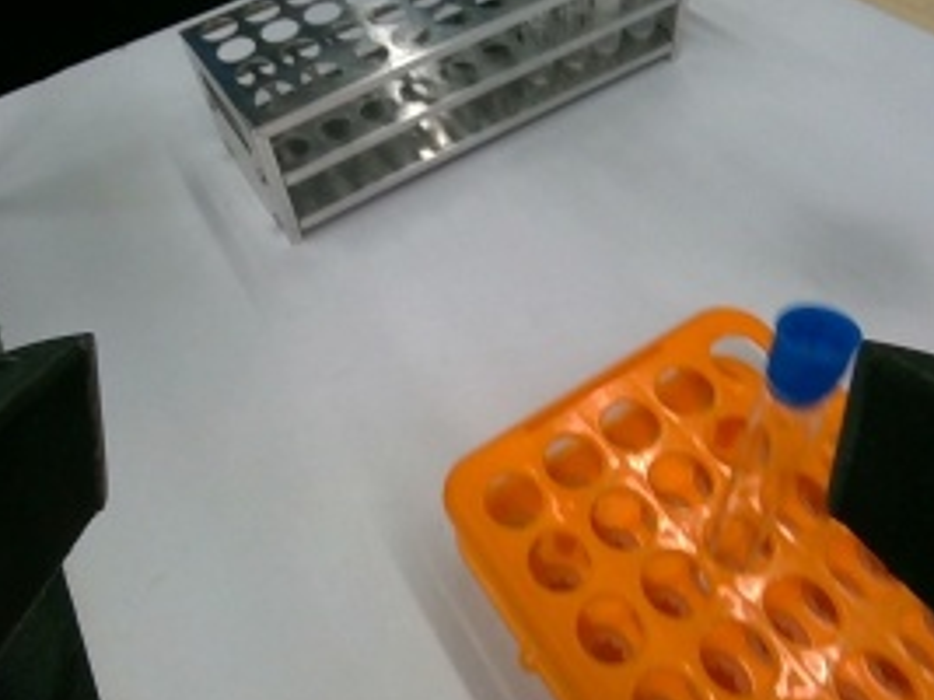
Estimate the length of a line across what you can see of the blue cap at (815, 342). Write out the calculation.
Actual span ≈ 2.1 cm
Edge pixels: (800, 403), (824, 308)
Span in the image = √((824 − 800)² + (403 − 308)²) = 98 px
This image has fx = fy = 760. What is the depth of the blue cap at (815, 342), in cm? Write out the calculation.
Distance from the camera = focal length × actual span ÷ span in the image = 760 × 2.1 ÷ 98 = 16.3 cm
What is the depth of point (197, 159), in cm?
43.5
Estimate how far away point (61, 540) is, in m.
0.081
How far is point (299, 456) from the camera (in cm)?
30.5
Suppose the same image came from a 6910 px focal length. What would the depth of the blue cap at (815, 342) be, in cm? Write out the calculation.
Distance from the camera = focal length × actual span ÷ span in the image = 6910 × 2.1 ÷ 98 = 148.1 cm
